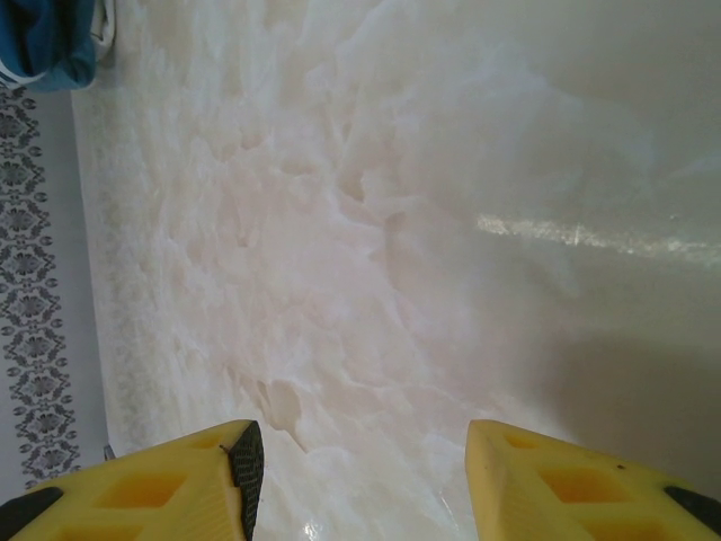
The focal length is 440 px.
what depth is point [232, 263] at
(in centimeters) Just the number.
22.0
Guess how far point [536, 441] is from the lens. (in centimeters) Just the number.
7.8
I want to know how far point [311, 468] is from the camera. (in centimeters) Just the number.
18.2
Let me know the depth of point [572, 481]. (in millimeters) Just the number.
71
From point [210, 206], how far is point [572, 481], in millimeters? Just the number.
210
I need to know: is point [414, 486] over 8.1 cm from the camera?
Yes
